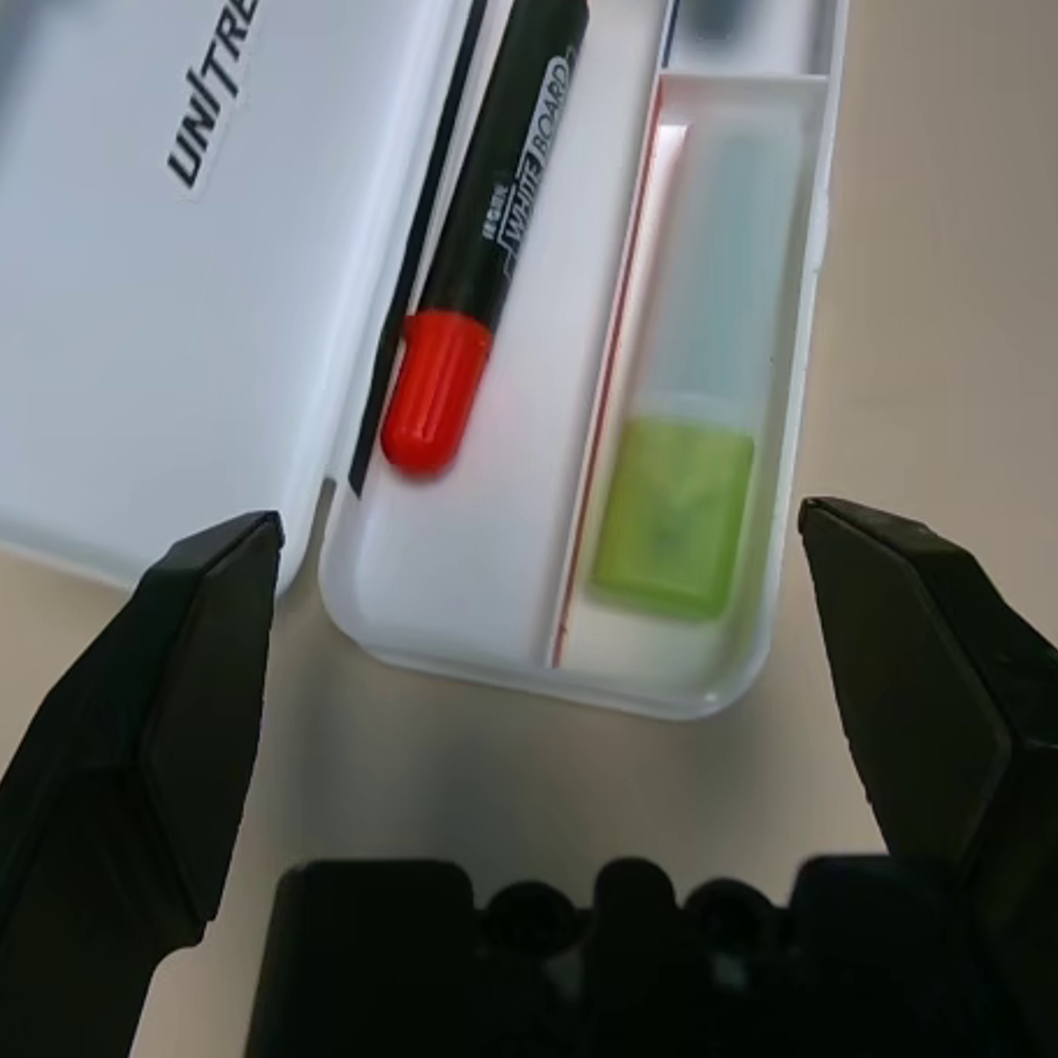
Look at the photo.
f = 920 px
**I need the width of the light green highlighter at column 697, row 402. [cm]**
2.7 centimetres.

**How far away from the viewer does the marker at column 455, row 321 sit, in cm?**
18.4 centimetres.

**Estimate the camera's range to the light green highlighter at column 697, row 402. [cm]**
17.9 centimetres.

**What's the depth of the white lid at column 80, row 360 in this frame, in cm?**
14.4 centimetres.

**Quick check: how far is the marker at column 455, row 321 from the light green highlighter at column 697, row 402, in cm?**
5.0 centimetres.

